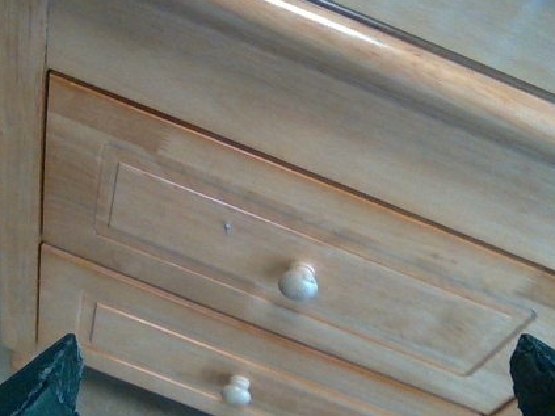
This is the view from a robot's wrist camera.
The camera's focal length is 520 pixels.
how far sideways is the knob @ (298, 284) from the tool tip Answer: Right: 25 mm
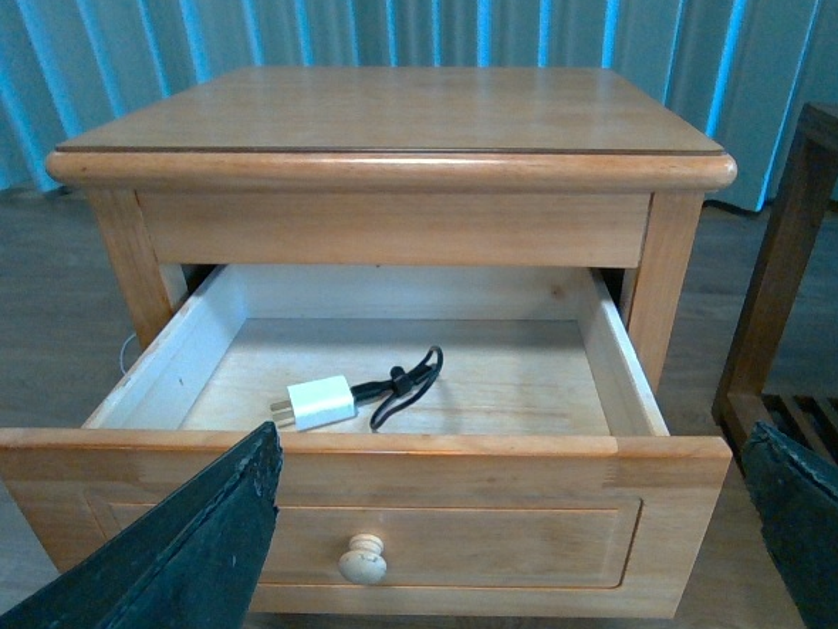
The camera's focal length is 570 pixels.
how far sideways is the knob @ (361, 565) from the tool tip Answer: Left: 57 mm
